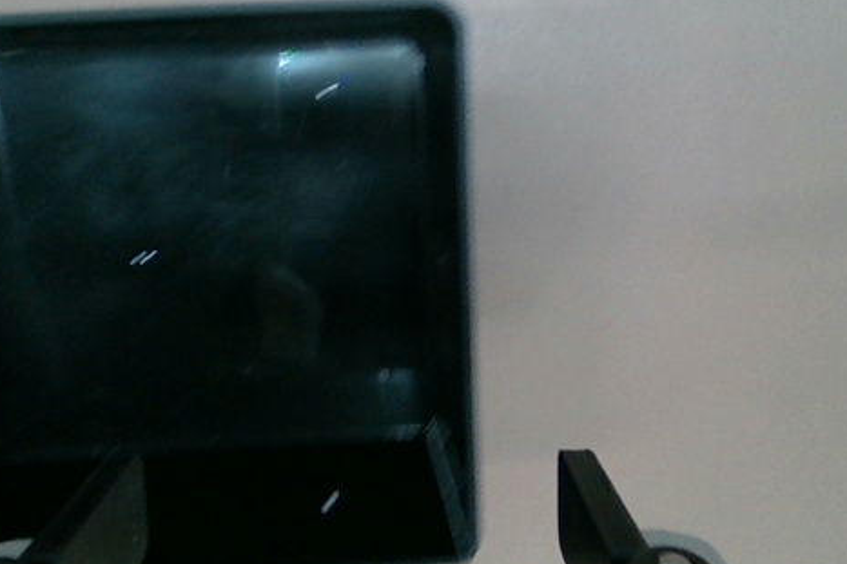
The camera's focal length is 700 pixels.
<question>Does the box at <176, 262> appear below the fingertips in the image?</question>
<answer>No.</answer>
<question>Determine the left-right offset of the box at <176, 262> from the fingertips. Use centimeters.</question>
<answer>10.5 centimeters left.</answer>
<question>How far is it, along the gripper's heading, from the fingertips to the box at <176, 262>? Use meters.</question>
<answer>0.214 meters.</answer>
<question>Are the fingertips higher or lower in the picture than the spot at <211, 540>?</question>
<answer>Higher.</answer>
